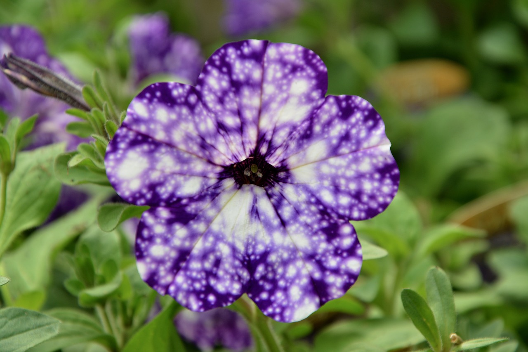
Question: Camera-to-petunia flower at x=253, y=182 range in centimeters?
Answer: 19.4 cm

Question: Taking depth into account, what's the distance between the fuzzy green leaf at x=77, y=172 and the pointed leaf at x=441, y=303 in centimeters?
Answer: 9.6 cm

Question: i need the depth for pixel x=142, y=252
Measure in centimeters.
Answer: 18.0 cm

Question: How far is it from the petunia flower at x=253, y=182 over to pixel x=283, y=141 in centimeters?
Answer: 1.3 cm

